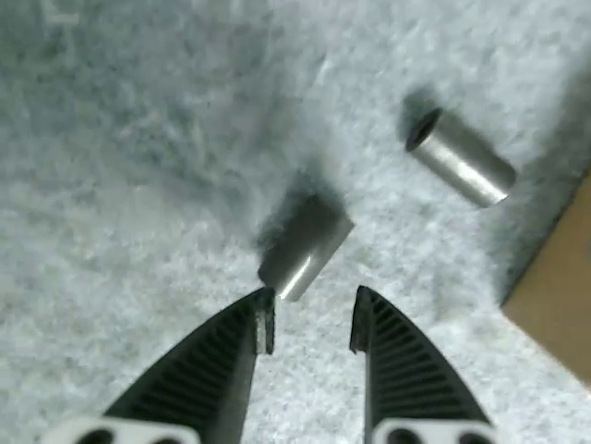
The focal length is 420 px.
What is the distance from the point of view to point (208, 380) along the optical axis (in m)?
0.09

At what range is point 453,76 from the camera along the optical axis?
0.14 m

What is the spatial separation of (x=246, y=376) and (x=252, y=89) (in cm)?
8.8

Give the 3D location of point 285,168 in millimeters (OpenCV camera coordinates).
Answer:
(-7, -18, 143)

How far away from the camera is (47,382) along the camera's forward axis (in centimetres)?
15.1

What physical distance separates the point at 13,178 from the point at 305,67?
101mm

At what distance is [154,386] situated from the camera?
0.275 feet

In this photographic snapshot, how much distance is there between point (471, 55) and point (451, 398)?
111 millimetres

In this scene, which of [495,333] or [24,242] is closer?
[24,242]

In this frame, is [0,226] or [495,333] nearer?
[0,226]

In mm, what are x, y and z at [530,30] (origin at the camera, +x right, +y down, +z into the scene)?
(76, -65, 141)

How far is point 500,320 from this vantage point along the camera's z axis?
16.4 centimetres

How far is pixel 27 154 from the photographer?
0.13m

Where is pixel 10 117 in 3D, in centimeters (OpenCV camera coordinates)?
(-9.3, -3.3, 13.1)

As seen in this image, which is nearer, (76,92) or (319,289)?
(76,92)

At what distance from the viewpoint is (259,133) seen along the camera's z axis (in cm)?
13.9

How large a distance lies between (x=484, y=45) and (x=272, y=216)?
9.2 centimetres

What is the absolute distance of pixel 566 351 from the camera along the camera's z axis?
0.421 feet

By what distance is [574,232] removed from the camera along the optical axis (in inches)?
5.79

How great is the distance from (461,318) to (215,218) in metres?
0.10

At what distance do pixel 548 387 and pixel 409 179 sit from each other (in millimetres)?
107
